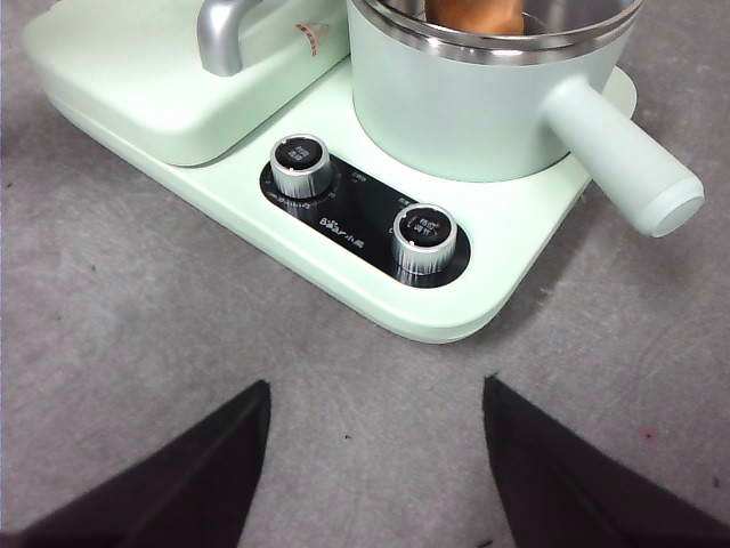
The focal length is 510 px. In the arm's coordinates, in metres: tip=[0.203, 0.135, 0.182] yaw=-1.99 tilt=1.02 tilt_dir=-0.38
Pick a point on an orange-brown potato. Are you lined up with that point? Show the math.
Orange-brown potato: pixel (477, 19)
Where the gripper would land, going straight down: (391, 535)
Gap right in the image ≈ 0.050 m
Gap up in the image ≈ 0.213 m
Image right, in the arm's axes = (cos(yaw), sin(yaw)) = (cos(-1.99), sin(-1.99)) = (-0.407, -0.913)
Image up, in the arm's axes = (-sin(yaw), cos(yaw)) = (0.913, -0.407)
Move = gap right × image right + gap up × image up = 0.050 × (-0.407, -0.913) + 0.213 × (0.913, -0.407) = (0.174, -0.132) m
Target = tip + move = (0.203, 0.135) + (0.174, -0.132) = (0.377, 0.003) m
Distance to move = √(0.174² + (-0.132)²) = 0.218 m
Lined up (within 0.02 m)? 0.218 ≥ 0.02, so no
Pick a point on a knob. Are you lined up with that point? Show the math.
Knob: pixel (300, 156)
Where the gripper would land, going straight down: (391, 535)
Gap right in the image ≈ -0.047 m
Gap up in the image ≈ 0.174 m
Image right, in the arm's axes = (cos(yaw), sin(yaw)) = (cos(-1.99), sin(-1.99)) = (-0.407, -0.913)
Image up, in the arm's axes = (-sin(yaw), cos(yaw)) = (0.913, -0.407)
Move = gap right × image right + gap up × image up = -0.047 × (-0.407, -0.913) + 0.174 × (0.913, -0.407) = (0.178, -0.028) m
Target = tip + move = (0.203, 0.135) + (0.178, -0.028) = (0.381, 0.107) m
Distance to move = √(0.178² + (-0.028)²) = 0.180 m
Lined up (within 0.02 m)? 0.180 ≥ 0.02, so no
